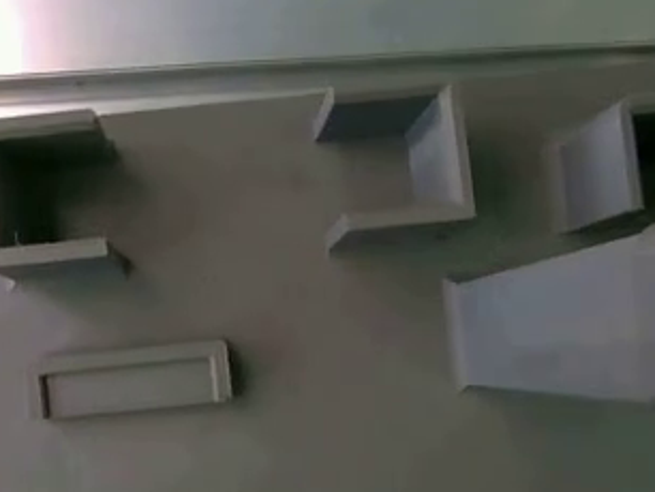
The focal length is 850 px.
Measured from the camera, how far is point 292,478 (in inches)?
9.69

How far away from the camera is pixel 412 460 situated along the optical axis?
25.2cm

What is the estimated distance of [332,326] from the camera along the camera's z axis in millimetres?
253

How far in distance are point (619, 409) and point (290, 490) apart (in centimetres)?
10.1

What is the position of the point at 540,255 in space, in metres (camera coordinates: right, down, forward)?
(0.062, 0.003, 0.265)

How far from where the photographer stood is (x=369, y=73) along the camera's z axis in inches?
10.63

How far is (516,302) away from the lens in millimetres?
207

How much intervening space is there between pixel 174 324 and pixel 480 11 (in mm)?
134

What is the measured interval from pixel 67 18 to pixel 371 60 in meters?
0.094

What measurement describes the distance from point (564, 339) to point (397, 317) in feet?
0.263

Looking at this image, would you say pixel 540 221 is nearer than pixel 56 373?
No

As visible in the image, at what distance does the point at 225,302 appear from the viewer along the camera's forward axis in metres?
0.250

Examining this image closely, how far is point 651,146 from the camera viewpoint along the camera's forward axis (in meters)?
0.254

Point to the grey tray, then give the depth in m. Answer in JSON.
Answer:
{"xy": [356, 443], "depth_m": 0.250}

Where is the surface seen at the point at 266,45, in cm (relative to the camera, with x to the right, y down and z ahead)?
(-1.9, -6.1, 26.6)

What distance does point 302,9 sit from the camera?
26.9 centimetres
